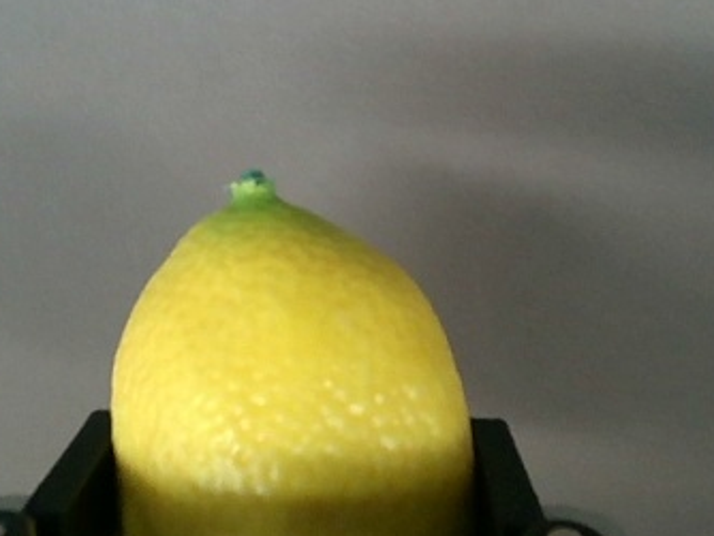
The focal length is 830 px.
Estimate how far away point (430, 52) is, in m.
0.270
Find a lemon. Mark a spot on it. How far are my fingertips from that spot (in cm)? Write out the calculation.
Where the fingertips would meet: pixel (298, 475), depth ≈ 16.4 cm
Lemon: pixel (293, 432), depth ≈ 11.8 cm
Ahead = object depth - fingertip depth = 11.8 - 16.4 = -4.6 cm
Right of the fingertips ≈ 0.2 cm
Down from the fingertips ≈ -2.4 cm
Straight-line distance = √(ahead² + right² + down²) = √((-4.6)² + 0.2² + (-2.4)²) = 5.2 cm
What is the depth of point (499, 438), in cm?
14.5
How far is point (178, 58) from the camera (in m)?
0.276
